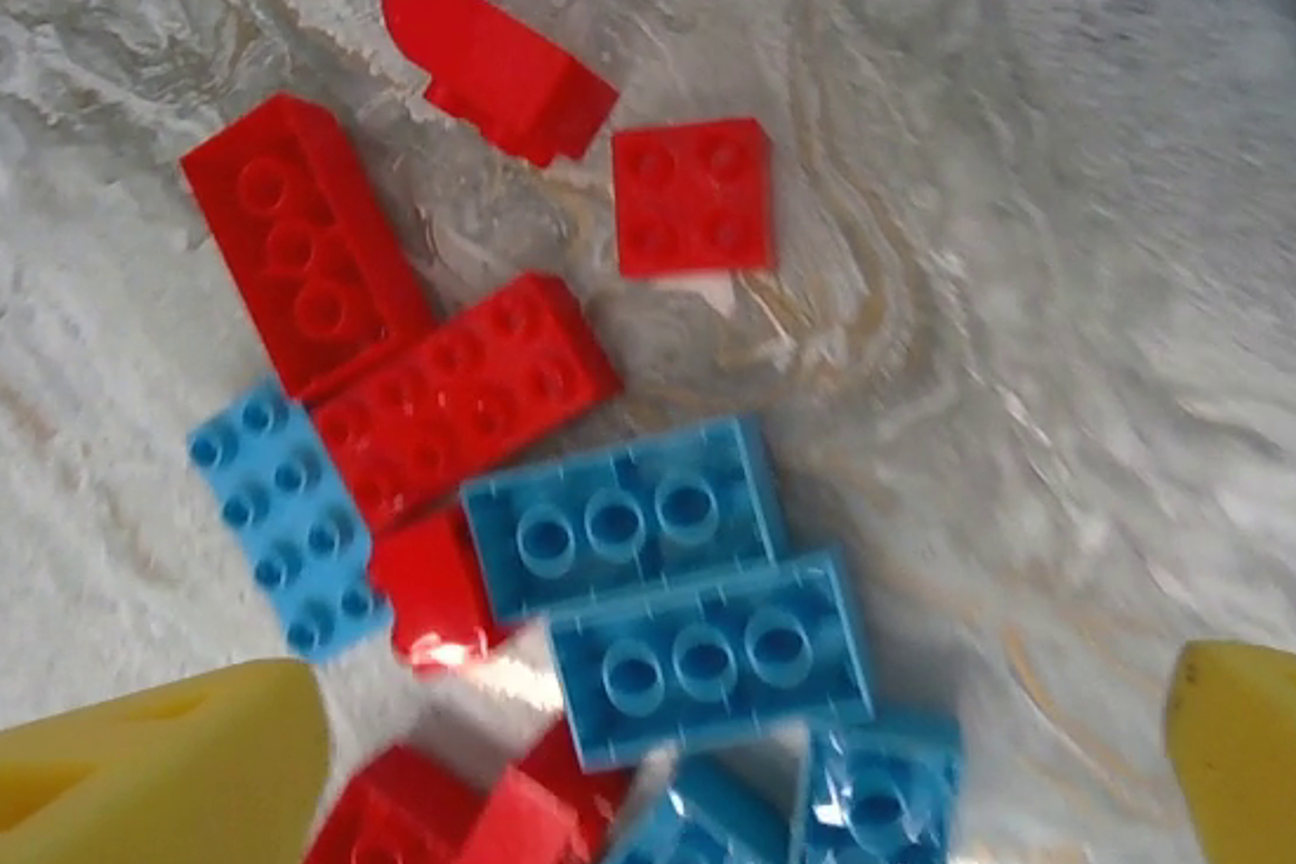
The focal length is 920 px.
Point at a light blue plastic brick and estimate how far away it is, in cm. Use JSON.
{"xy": [291, 514], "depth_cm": 21.2}
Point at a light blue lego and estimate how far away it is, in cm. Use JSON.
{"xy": [703, 848], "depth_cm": 19.1}
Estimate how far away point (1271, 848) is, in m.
0.077
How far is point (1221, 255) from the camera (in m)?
0.190
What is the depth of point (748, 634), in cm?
18.7
